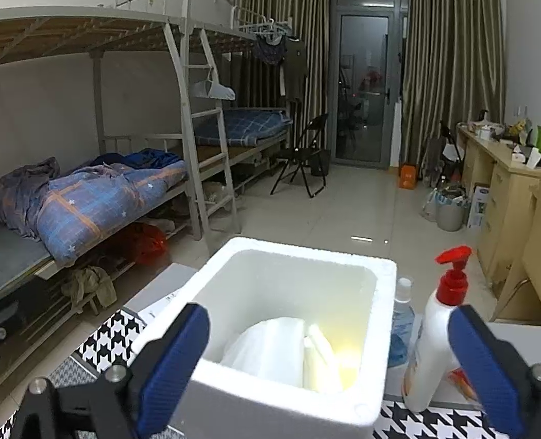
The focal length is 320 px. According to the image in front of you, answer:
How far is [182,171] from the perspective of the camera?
6.269 ft

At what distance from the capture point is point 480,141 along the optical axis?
194.2 cm

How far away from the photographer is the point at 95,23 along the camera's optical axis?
1.21 meters

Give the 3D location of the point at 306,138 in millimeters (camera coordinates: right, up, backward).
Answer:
(369, 853, -3249)

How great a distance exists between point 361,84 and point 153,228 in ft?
9.52

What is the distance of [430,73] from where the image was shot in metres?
2.88

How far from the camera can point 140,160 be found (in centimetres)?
187.1

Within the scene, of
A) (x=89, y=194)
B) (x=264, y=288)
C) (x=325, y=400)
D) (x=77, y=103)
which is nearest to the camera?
(x=325, y=400)

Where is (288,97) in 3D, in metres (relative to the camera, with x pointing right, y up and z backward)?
(0.162, 1.343, -3.306)

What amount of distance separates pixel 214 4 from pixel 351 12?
166.7 centimetres

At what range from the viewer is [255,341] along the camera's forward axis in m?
0.29

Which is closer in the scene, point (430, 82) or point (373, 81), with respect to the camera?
point (430, 82)

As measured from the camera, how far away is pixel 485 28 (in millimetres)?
2403

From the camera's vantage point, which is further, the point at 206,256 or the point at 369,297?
the point at 206,256

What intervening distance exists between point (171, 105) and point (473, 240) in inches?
120.43

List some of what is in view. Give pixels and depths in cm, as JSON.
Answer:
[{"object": "foam box", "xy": [275, 408], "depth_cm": 15.7}]

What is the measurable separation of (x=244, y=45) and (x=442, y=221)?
96.35 inches

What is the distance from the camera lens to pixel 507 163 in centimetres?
135.0
